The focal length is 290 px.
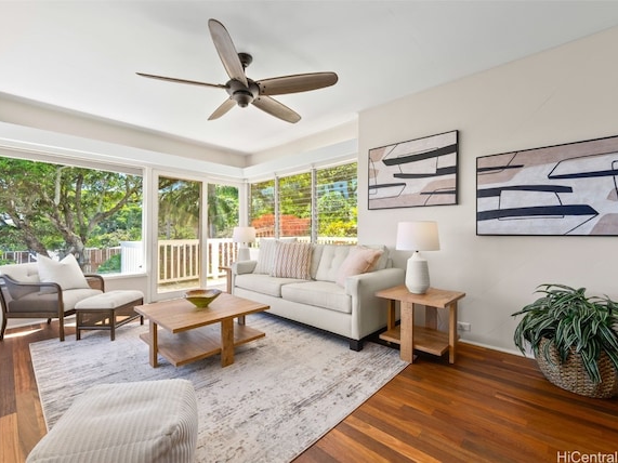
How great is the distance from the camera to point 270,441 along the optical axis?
152 centimetres

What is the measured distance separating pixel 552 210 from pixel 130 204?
511cm

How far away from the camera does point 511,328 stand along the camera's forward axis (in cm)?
266

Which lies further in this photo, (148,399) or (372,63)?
(372,63)

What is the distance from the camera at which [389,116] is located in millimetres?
3430

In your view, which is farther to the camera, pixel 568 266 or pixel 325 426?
pixel 568 266

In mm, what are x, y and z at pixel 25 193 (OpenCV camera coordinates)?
(-3558, -480, 3517)

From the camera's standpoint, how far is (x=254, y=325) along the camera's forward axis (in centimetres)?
336

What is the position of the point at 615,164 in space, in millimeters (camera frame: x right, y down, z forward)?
(2266, -492, 2225)

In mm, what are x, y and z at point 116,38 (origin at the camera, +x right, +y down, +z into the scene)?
(-1501, -1501, 2206)

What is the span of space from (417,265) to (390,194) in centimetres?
110

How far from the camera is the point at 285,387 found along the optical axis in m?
2.04

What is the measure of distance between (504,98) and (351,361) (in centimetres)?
272

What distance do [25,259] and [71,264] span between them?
0.78 metres

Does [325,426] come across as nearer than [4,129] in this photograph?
Yes

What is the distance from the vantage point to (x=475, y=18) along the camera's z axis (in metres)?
2.14

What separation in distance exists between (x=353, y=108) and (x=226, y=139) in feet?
7.08

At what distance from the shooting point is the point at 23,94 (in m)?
3.00

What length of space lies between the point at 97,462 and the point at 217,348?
141 cm

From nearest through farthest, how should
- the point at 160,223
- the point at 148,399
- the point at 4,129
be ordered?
the point at 148,399
the point at 4,129
the point at 160,223

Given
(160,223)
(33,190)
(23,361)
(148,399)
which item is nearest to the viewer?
(148,399)

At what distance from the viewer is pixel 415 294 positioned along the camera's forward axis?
2585 millimetres

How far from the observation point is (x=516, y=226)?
2611mm
